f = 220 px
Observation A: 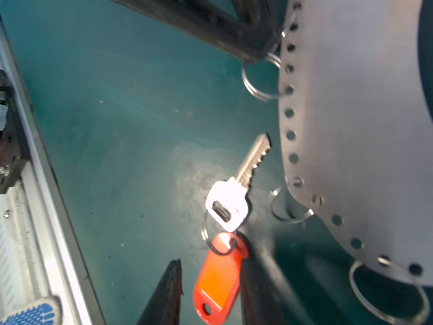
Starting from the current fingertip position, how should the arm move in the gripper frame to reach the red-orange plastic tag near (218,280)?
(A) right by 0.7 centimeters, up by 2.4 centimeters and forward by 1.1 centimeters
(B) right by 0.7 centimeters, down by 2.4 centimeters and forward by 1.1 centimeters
B

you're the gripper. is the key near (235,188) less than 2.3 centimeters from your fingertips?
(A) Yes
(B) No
B

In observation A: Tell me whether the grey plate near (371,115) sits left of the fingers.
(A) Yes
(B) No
B

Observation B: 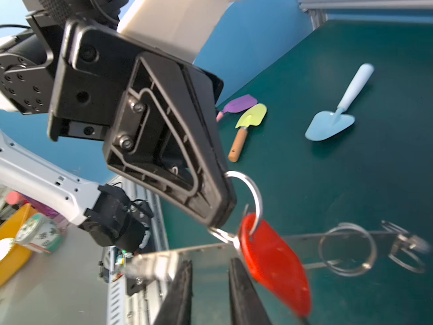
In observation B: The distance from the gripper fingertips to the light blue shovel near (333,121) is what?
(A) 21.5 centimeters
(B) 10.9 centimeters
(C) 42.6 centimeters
C

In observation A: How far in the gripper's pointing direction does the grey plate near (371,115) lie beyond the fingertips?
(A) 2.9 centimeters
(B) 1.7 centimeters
A

